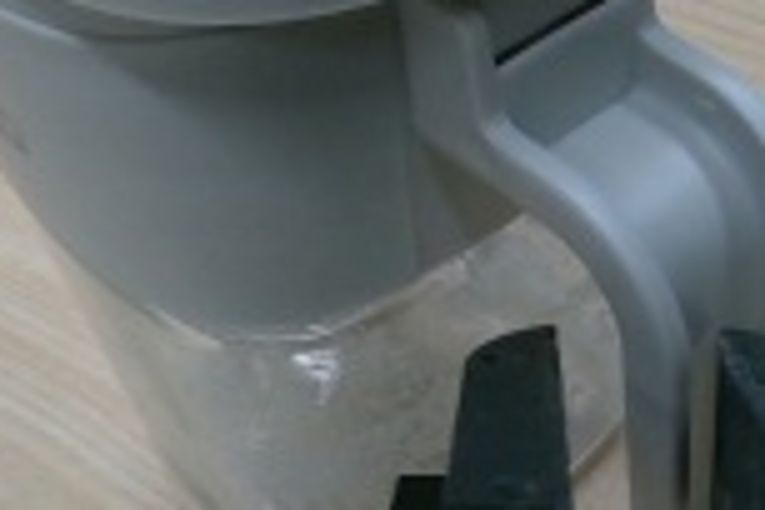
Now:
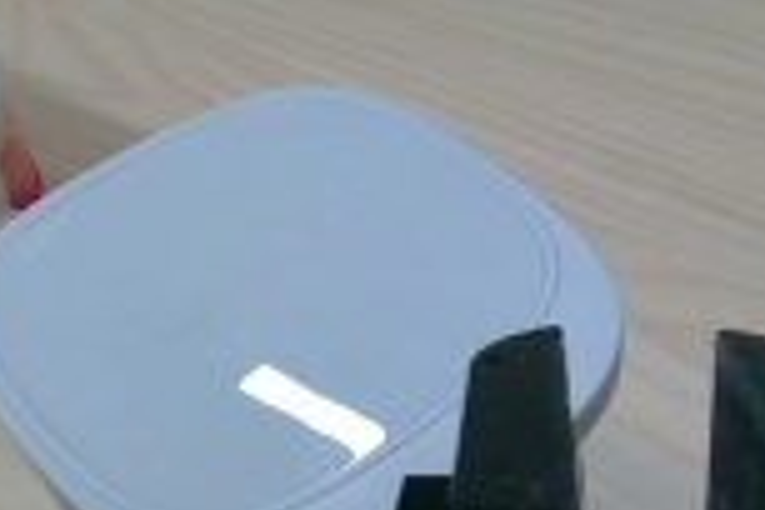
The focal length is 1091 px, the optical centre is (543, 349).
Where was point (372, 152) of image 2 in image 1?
out of view
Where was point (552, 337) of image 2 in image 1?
on the gripper
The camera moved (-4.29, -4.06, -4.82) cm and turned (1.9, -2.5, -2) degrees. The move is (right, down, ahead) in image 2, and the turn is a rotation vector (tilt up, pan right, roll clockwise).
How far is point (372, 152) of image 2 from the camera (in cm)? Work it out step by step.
Same point in image 1: out of view, so can't triangulate
Depth: about 16.4 cm
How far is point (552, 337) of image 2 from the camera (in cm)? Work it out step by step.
Same point in image 1: it moves with the camera, so can't triangulate
Depth: about 10.8 cm
